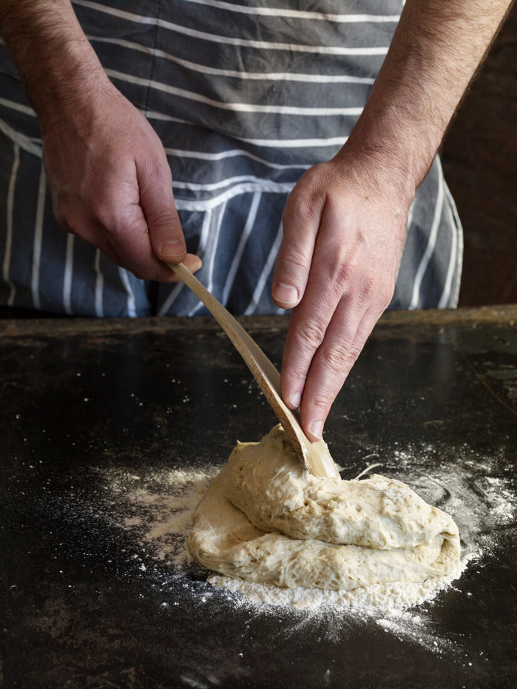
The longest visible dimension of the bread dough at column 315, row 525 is 17 centimeters.
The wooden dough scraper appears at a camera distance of 64 centimeters.
